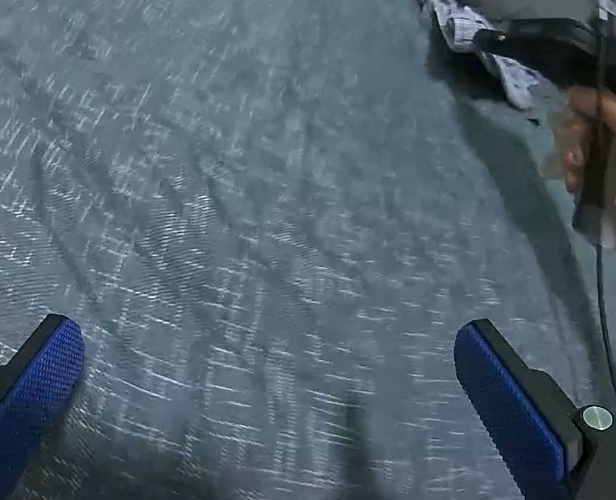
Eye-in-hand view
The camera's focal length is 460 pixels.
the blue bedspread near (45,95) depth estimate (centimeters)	16.6
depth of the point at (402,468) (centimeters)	17.0
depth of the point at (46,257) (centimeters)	13.5
